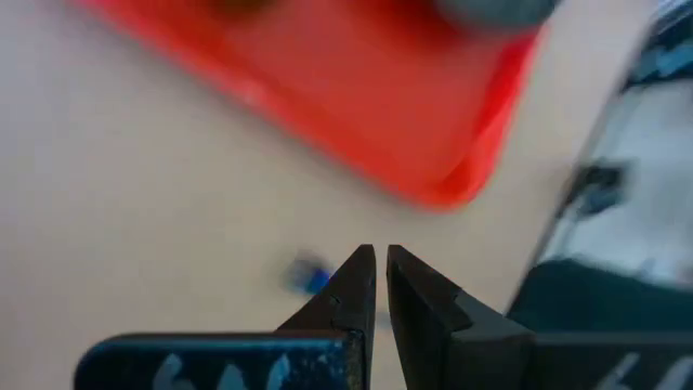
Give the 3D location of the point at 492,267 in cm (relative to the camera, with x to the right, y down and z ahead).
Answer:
(12.9, 6.1, 31.7)

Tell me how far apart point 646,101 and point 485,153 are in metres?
0.248

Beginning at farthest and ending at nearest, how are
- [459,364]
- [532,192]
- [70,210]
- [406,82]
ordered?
1. [532,192]
2. [406,82]
3. [70,210]
4. [459,364]

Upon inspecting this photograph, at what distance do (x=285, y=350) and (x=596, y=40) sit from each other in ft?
1.293

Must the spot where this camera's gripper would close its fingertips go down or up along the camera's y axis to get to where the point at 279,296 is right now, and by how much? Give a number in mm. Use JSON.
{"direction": "down", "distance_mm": 41}

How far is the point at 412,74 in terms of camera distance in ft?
0.742

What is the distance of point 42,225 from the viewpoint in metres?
0.159

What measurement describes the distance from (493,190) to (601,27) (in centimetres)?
18.3

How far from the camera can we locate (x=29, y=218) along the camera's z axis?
15.6 cm

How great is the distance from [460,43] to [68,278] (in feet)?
0.879

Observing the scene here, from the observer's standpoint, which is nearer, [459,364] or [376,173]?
[459,364]

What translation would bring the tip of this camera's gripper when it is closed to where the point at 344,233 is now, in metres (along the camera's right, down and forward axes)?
(-0.013, 0.003, 0.124)

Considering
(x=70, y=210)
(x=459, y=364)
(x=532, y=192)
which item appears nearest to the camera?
(x=459, y=364)

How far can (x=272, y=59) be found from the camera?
18.4cm

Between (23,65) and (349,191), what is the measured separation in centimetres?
16.6

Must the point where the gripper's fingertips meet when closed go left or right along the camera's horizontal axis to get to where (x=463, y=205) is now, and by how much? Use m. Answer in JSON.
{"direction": "right", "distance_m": 0.080}

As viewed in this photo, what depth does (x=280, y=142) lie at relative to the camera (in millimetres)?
200

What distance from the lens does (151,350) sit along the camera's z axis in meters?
0.035

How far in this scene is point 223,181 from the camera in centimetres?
19.1

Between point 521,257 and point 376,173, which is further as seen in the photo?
point 521,257

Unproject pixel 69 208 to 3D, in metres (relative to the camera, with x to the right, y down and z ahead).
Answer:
(-0.130, 0.004, 0.162)

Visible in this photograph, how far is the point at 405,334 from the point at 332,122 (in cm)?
15.0

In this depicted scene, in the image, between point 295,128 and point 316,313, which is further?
point 295,128

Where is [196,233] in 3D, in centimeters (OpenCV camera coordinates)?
(-8.3, 1.8, 19.0)

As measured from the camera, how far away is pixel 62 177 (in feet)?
0.517

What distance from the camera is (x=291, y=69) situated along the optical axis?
18.9 cm

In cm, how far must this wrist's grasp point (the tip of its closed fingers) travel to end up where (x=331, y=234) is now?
12.1
